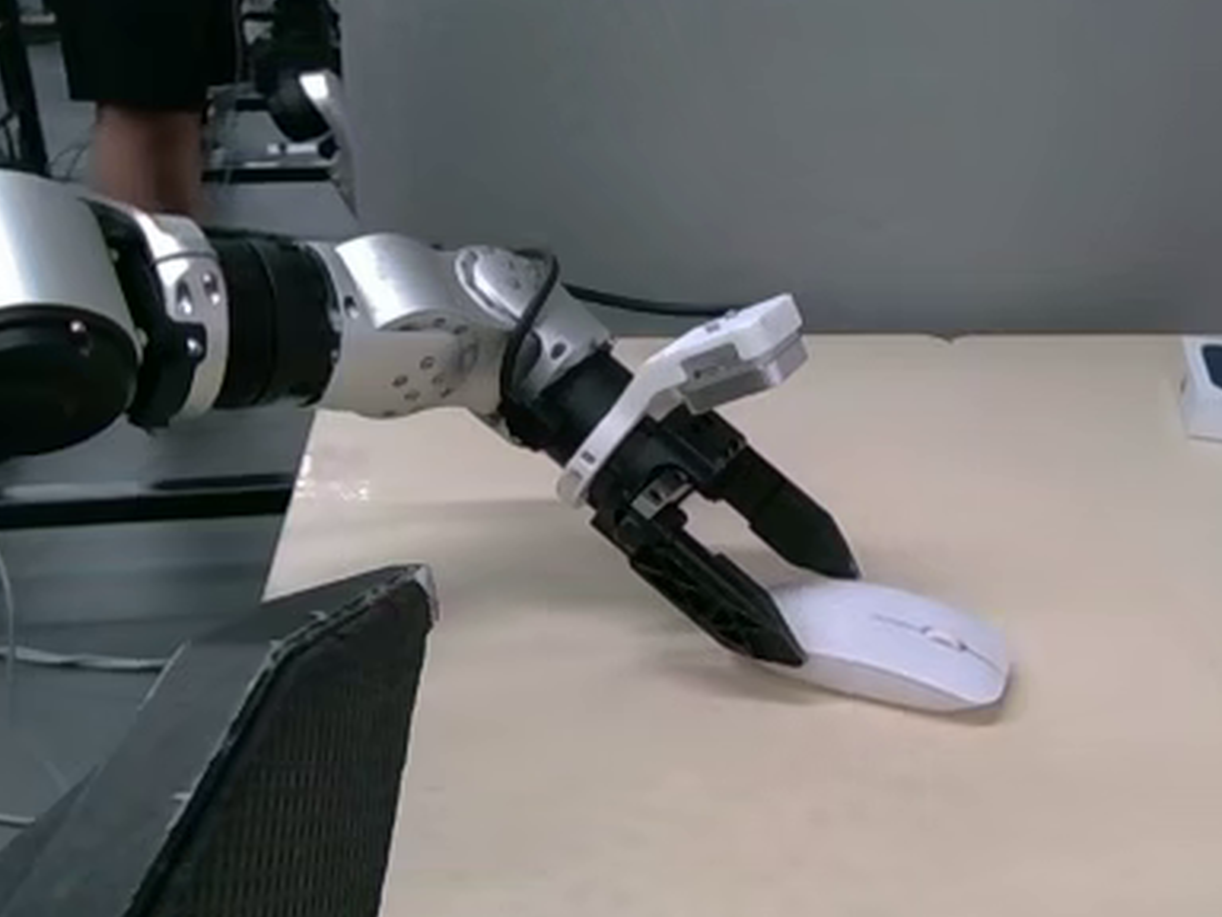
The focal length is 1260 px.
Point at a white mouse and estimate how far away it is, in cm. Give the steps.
Position in the image: (889, 647)
Edges: (787, 622), (1011, 673)
Span in pixels = √((1011 − 787)² + (673 − 622)²) = 230 px
Real span ≈ 8.8 cm
Depth = focal length × real span / span in pixels = 1260 × 8.8 / 230 = 48.2 cm
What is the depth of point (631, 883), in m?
0.381
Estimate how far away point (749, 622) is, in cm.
47.0
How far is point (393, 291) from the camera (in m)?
0.452
